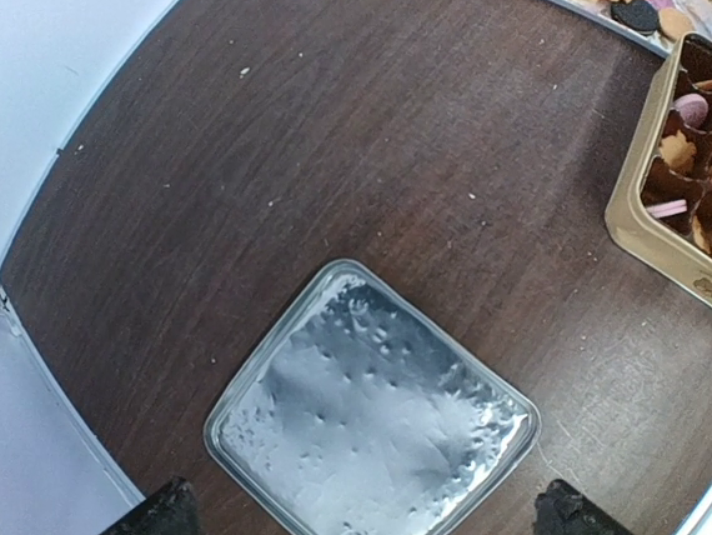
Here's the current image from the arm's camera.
[request] Check whether the distance from the camera to the spot at (302, 486) is below 60 centimeters. True or false?
[reply] True
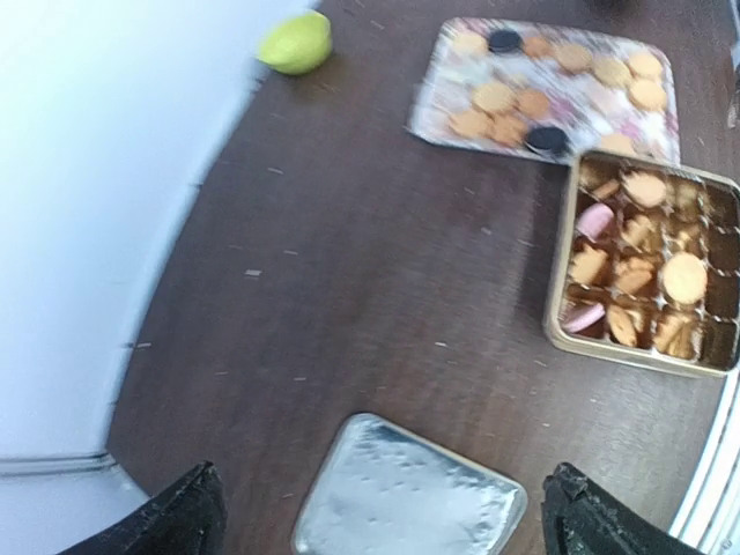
[request] Check whether the distance from the camera to the spot at (279, 393) is below 30 centimeters. True or false?
[reply] False
